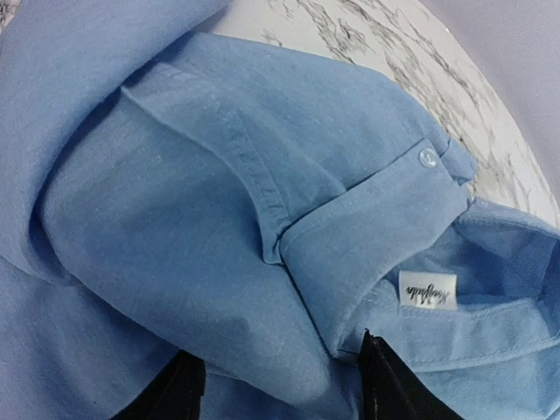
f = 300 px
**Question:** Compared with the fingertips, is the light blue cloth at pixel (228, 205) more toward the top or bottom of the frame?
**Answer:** Top

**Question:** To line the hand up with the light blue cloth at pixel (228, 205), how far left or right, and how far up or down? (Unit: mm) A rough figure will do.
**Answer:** Left: 18 millimeters and up: 38 millimeters

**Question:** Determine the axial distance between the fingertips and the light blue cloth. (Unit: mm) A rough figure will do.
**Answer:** 43 millimeters

